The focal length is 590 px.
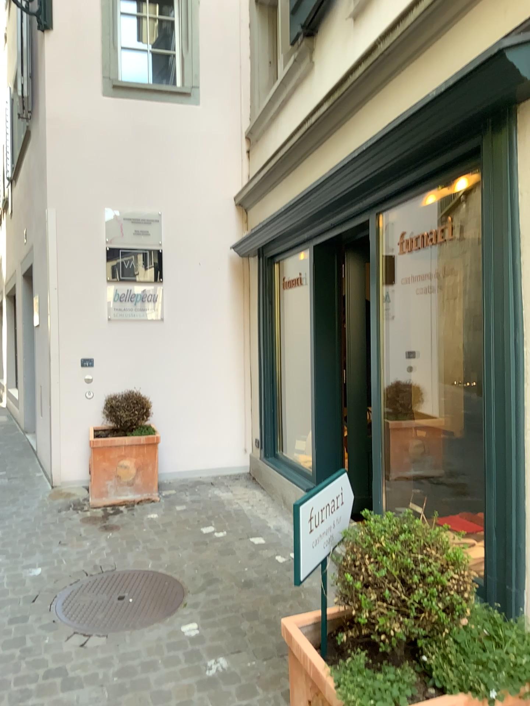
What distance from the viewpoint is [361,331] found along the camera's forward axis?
418 centimetres

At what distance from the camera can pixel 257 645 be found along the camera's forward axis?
2729 millimetres

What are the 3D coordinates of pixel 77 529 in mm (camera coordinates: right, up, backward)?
(-1355, -1283, -4219)

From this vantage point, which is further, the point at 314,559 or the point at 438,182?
the point at 438,182

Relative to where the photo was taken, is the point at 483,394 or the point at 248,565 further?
the point at 248,565

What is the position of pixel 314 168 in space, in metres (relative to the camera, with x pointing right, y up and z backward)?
(0.32, 1.20, -3.85)

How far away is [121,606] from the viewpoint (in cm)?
314

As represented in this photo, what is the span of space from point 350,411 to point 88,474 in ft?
7.31

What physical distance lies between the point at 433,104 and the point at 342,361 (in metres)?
2.40

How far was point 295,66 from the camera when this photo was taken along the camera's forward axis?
432cm

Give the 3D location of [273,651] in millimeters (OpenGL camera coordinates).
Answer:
(33, -1366, -2676)

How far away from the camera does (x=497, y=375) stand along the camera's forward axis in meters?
2.09

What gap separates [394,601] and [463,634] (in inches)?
8.5

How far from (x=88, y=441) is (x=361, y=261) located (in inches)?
104

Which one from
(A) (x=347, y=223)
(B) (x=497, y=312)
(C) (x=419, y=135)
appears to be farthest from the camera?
(A) (x=347, y=223)

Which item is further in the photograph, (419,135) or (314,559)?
(419,135)

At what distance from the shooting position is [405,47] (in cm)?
256

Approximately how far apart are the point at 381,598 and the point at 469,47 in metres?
1.99

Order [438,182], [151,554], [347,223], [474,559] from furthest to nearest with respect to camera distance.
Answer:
[151,554] > [347,223] > [438,182] > [474,559]

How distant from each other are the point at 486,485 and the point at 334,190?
177cm

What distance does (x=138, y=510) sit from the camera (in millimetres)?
4594

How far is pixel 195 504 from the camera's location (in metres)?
4.73

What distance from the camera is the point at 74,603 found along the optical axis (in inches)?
125
